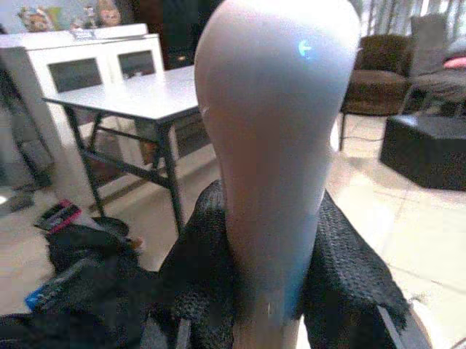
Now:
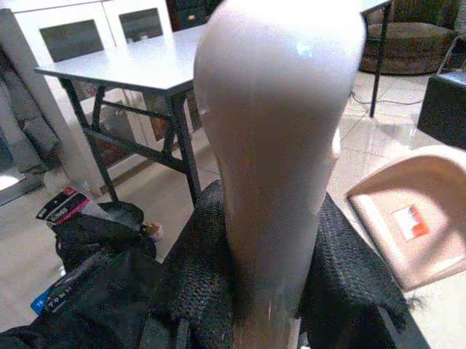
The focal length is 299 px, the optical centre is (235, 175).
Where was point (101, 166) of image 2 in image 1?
[92, 184]
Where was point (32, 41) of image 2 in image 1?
[40, 74]
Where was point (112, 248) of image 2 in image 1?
[100, 255]
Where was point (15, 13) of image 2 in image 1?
[28, 50]
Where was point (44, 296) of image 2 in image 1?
[36, 293]
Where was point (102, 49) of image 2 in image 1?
[101, 83]
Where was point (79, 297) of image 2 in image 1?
[69, 296]
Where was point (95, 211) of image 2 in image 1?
[87, 222]
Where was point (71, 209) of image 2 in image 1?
[65, 218]
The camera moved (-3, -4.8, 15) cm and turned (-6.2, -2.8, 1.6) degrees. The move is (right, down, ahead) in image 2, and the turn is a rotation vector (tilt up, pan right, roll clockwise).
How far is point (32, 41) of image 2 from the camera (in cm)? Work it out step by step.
Same point in image 1: (40, 74)
Lens distortion: small
With the camera's turn undone = (40, 74) rotated by (6.2, 2.8, -1.6) degrees = (49, 46)
Disparity in x = 49 - 32 = 17 px
Pixels from centre = 49 - 235 = -186 px
Depth = (focal length * move right - pixels from centre * move ahead) / disparity = (299 * (-3) - (-186) * 15) / 17 = (-897 - (-2790)) / 17 = 1893 / 17 = 111.4 cm
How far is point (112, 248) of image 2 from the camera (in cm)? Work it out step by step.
Same point in image 1: (100, 255)
Lens distortion: small
With the camera's turn undone = (100, 255) rotated by (6.2, 2.8, -1.6) degrees = (122, 223)
Disparity in y = 223 - 248 = -25 px
Pixels from centre = 223 - 175 = 48 px
Depth = (focal length * move down - pixels from centre * move ahead) / disparity = (299 * (-4.8) - 48 * 15) / (-25) = (-1435.2 - 720) / (-25) = -2155.2 / (-25) = 86.2 cm
